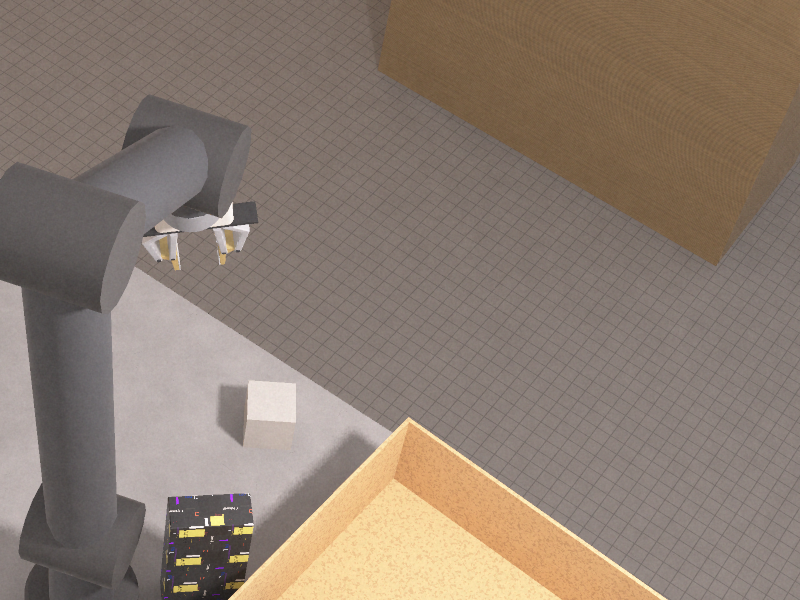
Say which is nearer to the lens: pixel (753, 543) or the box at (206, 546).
The box at (206, 546)
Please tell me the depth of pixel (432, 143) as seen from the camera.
3.67 m
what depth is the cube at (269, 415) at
1.97 m
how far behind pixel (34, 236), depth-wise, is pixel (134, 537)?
0.48 m
